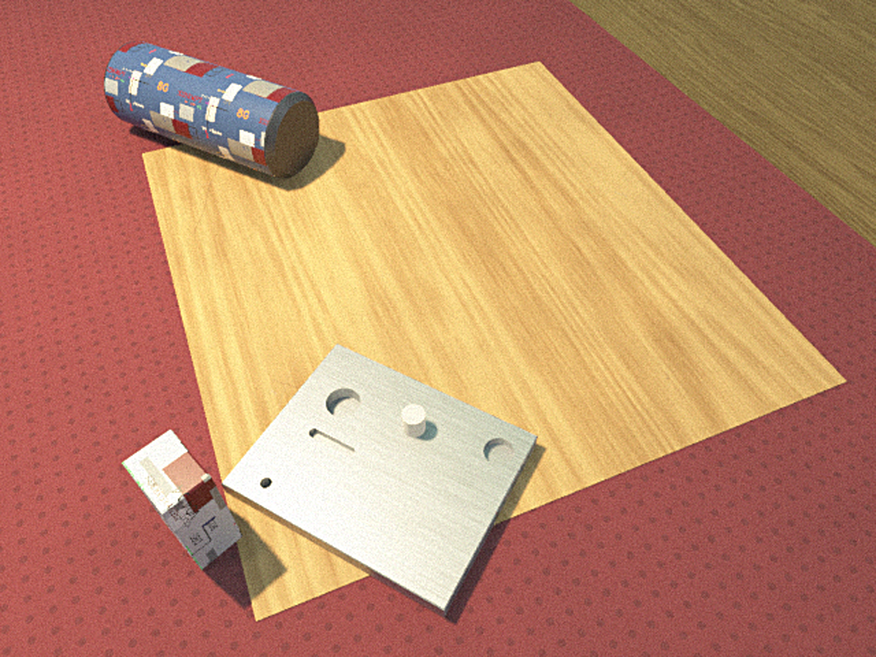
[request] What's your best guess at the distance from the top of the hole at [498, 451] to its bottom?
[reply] Around 0.5 cm.
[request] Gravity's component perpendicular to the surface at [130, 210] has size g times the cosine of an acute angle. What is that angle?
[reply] Around 0°.
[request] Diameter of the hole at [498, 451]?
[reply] Around 1.4 cm.
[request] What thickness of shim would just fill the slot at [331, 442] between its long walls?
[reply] Around 0.5 cm.
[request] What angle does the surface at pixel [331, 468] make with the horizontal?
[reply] Around 0°.
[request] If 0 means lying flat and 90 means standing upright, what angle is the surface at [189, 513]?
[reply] Around 90°.
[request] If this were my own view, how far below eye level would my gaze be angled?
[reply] Around 51°.
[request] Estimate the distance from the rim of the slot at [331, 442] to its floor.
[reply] Around 0.4 cm.
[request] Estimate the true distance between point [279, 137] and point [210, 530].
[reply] Around 23.4 cm.
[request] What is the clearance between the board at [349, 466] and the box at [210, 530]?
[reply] Around 0.6 cm.
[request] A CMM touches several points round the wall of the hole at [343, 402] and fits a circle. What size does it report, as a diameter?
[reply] Around 1.6 cm.
